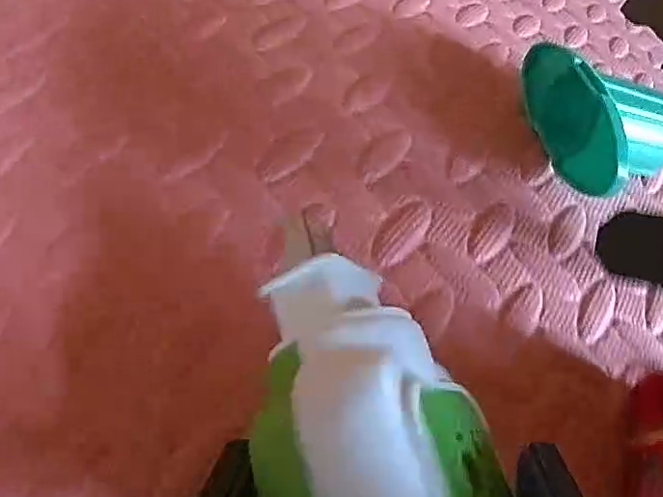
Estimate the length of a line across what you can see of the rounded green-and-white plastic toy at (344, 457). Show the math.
Actual span ≈ 4.2 cm
Opposite edges: (257, 489), (477, 409)
Apparent span = √((477 − 257)² + (489 − 409)²) = 234 px
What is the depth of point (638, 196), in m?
0.226
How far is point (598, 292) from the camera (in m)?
0.192
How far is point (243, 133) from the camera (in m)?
0.179
